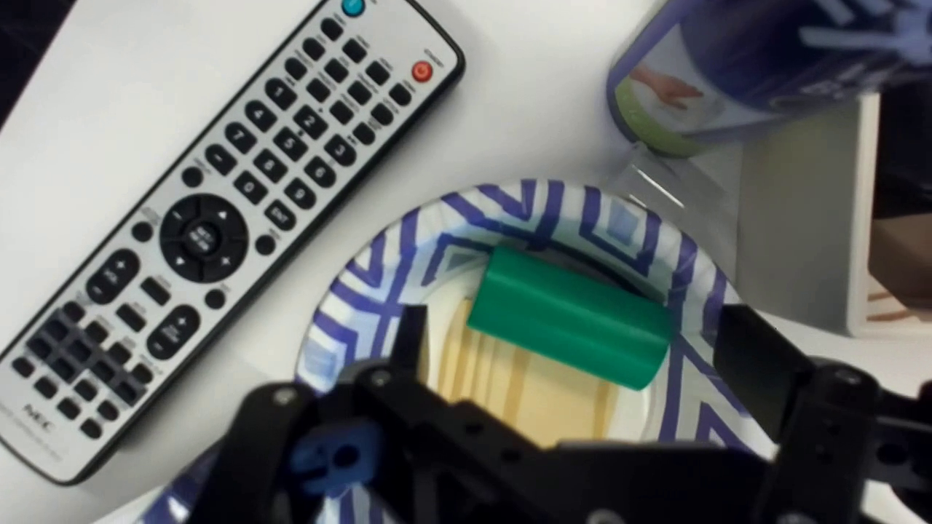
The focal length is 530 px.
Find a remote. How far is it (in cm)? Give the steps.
Location: (367, 62)
Edge pixels: (161, 178), (270, 279)
Size in the image = √((270 - 161)² + (279 - 178)²) = 149 px
True size ≈ 4.9 cm
Depth = focal length × true size / size in the image = 530 × 4.9 / 149 = 17.4 cm
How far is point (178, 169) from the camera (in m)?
0.18
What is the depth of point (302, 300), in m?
0.20
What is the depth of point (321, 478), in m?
0.11
